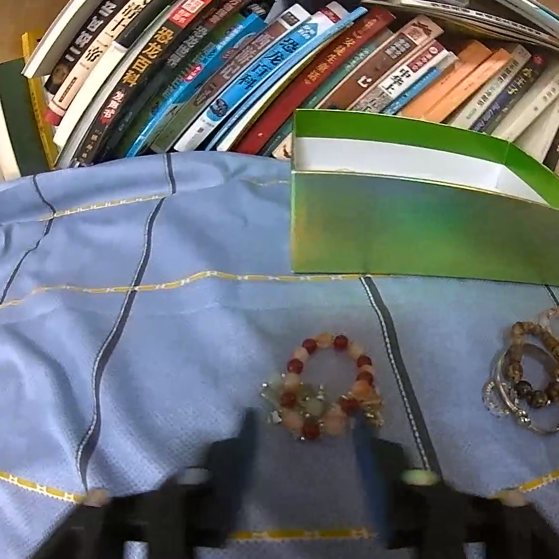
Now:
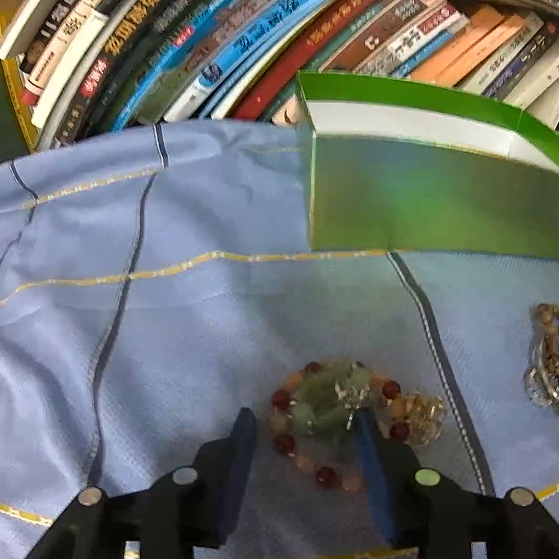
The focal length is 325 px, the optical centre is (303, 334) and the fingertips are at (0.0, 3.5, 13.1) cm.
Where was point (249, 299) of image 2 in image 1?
[235, 312]
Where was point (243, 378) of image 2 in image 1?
[225, 377]
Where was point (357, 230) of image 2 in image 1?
[336, 256]
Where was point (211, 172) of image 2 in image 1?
[212, 200]
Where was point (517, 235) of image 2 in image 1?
[492, 262]
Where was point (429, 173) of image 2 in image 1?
[409, 206]
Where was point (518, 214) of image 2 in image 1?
[495, 242]
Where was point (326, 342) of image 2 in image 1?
[299, 351]
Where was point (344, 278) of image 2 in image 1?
[319, 298]
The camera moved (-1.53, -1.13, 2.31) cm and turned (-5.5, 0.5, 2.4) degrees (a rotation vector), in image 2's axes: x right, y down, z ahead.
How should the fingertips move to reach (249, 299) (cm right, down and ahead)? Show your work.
Same point in image 1: (235, 312)
Lens distortion: too large to triangulate
Depth by eye ~ 16.4 cm
Right of the camera = (x - centre x) * depth / focal length = (249 - 303) * 16.4 / 325 = -2.7 cm
Down from the camera = (y - centre y) * depth / focal length = (299 - 334) * 16.4 / 325 = -1.8 cm
Offset = (right, down, depth) - fingertips = (-2.7, -1.8, 16.4) - (0.0, 3.5, 13.1) = (-2.7, -5.3, 3.3) cm
If I closed now, would that point be between the fingertips? no
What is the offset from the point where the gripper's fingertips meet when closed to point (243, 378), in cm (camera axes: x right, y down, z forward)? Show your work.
Same point in image 1: (225, 377)
Lens distortion: small
Without the rotation = (225, 377) rotated by (5.5, -0.5, -2.4) degrees = (224, 349)
Disparity in y = 349 - 378 = -29 px
Pixels from centre = 349 - 334 = 15 px
Depth = (focal length * move down - pixels from centre * move ahead) / disparity = (325 * (-1.13) - 15 * 2.31) / (-29) = (-367.25 - 34.65) / (-29) = -401.9 / (-29) = 13.9 cm
Right of the camera = (x - centre x) * depth / focal length = (243 - 303) * 13.9 / 325 = -2.6 cm
Down from the camera = (y - centre y) * depth / focal length = (378 - 334) * 13.9 / 325 = 1.9 cm
Offset = (right, down, depth) - fingertips = (-2.6, 1.9, 13.9) - (0.0, 3.5, 13.1) = (-2.6, -1.6, 0.8) cm
If I closed now, would that point be between the fingertips? maybe
